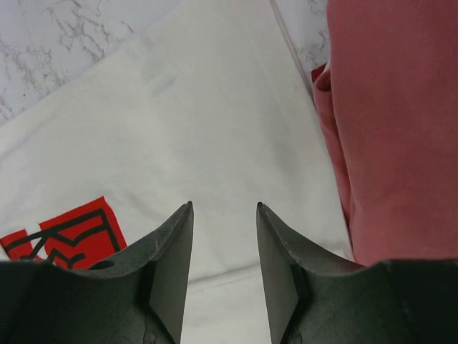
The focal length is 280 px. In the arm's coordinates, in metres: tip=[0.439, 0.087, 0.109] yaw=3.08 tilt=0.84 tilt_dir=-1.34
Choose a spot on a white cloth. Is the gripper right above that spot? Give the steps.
White cloth: at (196, 114)
Going straight down, the gripper lands at: (258, 189)
Error right in the picture ≈ -0.055 m
Error up in the picture ≈ 0.065 m
Picture right, in the arm's axes = (cos(yaw), sin(yaw)) = (cos(3.08), sin(3.08)) = (-0.998, 0.062)
Picture up, in the arm's axes = (-sin(yaw), cos(yaw)) = (-0.062, -0.998)
Move = error right × picture right + error up × picture up = -0.055 × (-0.998, 0.062) + 0.065 × (-0.062, -0.998) = (0.051, -0.068) m
New position = tip + move = (0.439, 0.087) + (0.051, -0.068) = (0.490, 0.019) m
Distance to move = √(0.051² + (-0.068)²) = 0.085 m
Lined up (within 0.02 m)? 0.085 ≥ 0.02, so no
